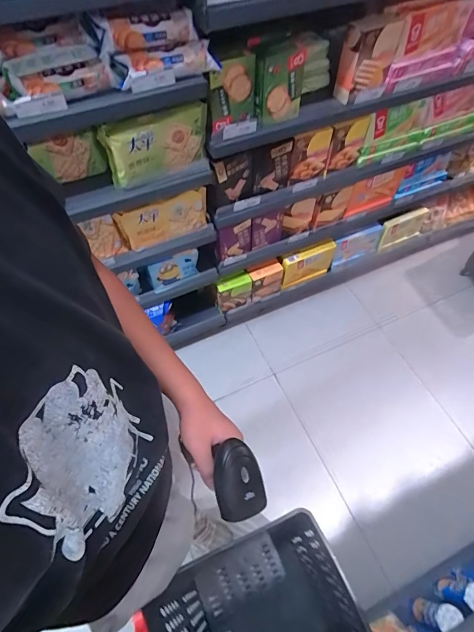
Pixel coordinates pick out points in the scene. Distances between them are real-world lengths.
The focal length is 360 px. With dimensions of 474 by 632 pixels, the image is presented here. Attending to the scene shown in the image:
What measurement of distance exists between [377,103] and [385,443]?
4.207ft

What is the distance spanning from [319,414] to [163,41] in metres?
1.42

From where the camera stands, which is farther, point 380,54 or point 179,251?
point 179,251

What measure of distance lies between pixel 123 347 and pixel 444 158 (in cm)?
163.0

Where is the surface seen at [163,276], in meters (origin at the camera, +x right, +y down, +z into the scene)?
(-0.269, -0.145, 1.337)

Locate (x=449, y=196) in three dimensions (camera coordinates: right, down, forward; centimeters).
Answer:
(101.2, -56.8, 172.9)

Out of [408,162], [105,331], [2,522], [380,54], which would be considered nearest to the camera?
[2,522]

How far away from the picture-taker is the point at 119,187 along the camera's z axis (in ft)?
3.15

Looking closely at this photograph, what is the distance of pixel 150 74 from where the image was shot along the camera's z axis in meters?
0.77

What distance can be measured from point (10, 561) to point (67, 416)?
9.7cm

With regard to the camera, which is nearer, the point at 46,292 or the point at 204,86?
the point at 46,292

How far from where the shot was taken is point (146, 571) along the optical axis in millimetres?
543

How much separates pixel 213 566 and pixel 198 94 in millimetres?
1446

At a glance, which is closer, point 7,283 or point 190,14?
point 7,283

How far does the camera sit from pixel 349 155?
4.045 ft

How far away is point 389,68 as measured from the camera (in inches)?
39.63

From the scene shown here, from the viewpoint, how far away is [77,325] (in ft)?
0.95

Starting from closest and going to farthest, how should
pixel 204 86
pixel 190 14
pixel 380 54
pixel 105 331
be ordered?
pixel 105 331, pixel 190 14, pixel 204 86, pixel 380 54

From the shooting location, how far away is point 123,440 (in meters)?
0.36

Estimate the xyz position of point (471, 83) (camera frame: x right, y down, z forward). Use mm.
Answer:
(780, -771, 1206)

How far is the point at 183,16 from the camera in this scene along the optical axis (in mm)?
754

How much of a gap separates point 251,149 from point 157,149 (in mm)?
278

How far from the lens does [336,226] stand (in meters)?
1.55
